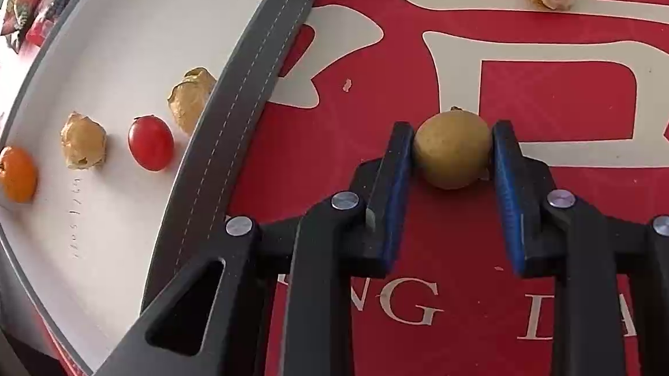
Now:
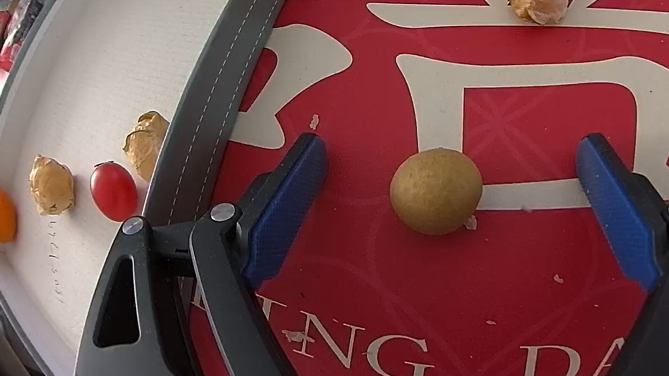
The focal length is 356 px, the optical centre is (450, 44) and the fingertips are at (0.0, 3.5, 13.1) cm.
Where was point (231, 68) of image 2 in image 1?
[274, 40]
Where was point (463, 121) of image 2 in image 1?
[480, 88]
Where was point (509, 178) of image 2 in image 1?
[520, 137]
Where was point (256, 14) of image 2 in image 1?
out of view
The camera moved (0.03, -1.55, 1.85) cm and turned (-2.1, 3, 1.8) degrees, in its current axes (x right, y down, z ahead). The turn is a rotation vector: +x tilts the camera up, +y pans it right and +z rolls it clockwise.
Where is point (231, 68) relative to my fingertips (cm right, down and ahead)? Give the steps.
Match in image 1: (274, 40)
Lens distortion: too large to triangulate
Depth by eye: about 11.7 cm
Right of the camera: about -8.4 cm
Down from the camera: about 0.9 cm
Offset = (right, down, depth) - fingertips = (-8.4, 0.9, 11.7) - (0.0, 3.5, 13.1) = (-8.4, -2.6, -1.4) cm
Between the fingers? no
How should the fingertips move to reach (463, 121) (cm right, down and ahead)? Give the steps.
Match in image 1: (480, 88)
Lens distortion: small
Corrected for the turn = (480, 88) rotated by (2.1, -3, -1.8) degrees = (462, 74)
Disparity in y = 74 - 121 = -47 px
Pixels from centre = 74 - 44 = 30 px
Depth = (focal length * move down - pixels from centre * move ahead) / disparity = (356 * (-1.55) - 30 * 1.85) / (-47) = (-551.8 - 55.5) / (-47) = -607.3 / (-47) = 12.9 cm
Right of the camera = (x - centre x) * depth / focal length = (463 - 450) * 12.9 / 356 = 0.5 cm
Down from the camera = (y - centre y) * depth / focal length = (121 - 44) * 12.9 / 356 = 2.8 cm
Offset = (right, down, depth) - fingertips = (0.5, 2.8, 12.9) - (0.0, 3.5, 13.1) = (0.5, -0.7, -0.2) cm
Between the fingers? yes
